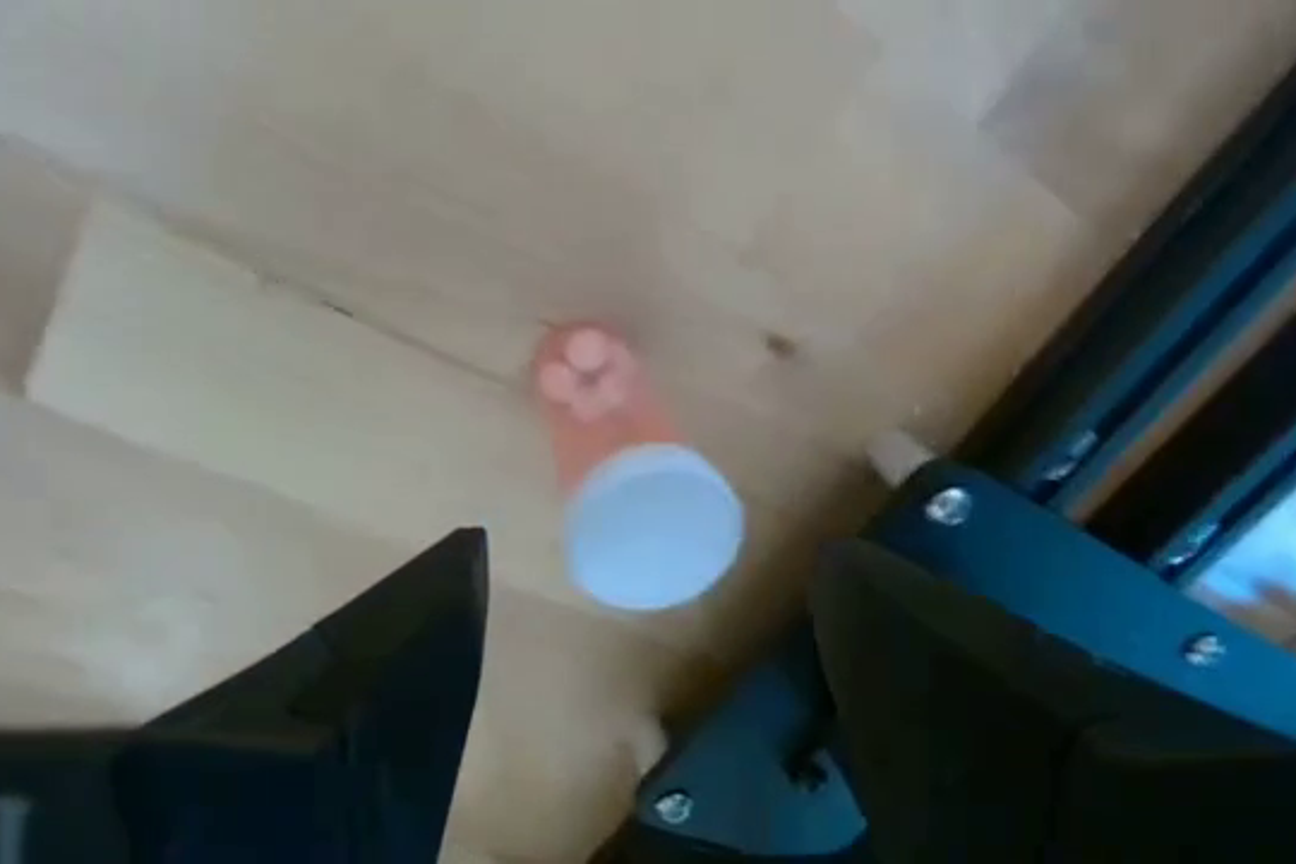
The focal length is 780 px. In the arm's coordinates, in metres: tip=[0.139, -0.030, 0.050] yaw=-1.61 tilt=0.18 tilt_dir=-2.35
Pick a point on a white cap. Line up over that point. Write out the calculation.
White cap: pixel (620, 490)
Going straight down, the gripper lands at: (649, 538)
Offset right in the picture ≈ -0.004 m
Offset up in the picture ≈ 0.008 m
Picture right, in the arm's axes = (cos(yaw), sin(yaw)) = (cos(-1.61), sin(-1.61)) = (-0.039, -0.999)
Picture up, in the arm's axes = (-sin(yaw), cos(yaw)) = (0.999, -0.039)
Move = offset right · picture right + offset up · picture up = -0.004 · (-0.039, -0.999) + 0.008 · (0.999, -0.039) = (0.008, 0.004) m
Goal = tip + move = (0.139, -0.030) + (0.008, 0.004) = (0.147, -0.026) m
Length of the move = √(0.008² + 0.004²) = 0.009 m
Already lined up (within 0.02 m)? 0.009 < 0.02, so yes
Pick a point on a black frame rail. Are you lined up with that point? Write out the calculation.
Black frame rail: pixel (1160, 361)
Going straight down, the gripper lands at: (649, 538)
Offset right in the picture ≈ 0.128 m
Offset up in the picture ≈ 0.002 m
Picture right, in the arm's axes = (cos(yaw), sin(yaw)) = (cos(-1.61), sin(-1.61)) = (-0.039, -0.999)
Picture up, in the arm's axes = (-sin(yaw), cos(yaw)) = (0.999, -0.039)
Move = offset right · picture right + offset up · picture up = 0.128 · (-0.039, -0.999) + 0.002 · (0.999, -0.039) = (-0.003, -0.128) m
Goal = tip + move = (0.139, -0.030) + (-0.003, -0.128) = (0.136, -0.158) m
Length of the move = √((-0.003)² + (-0.128)²) = 0.128 m
Lined up (within 0.02 m)? 0.128 ≥ 0.02, so no
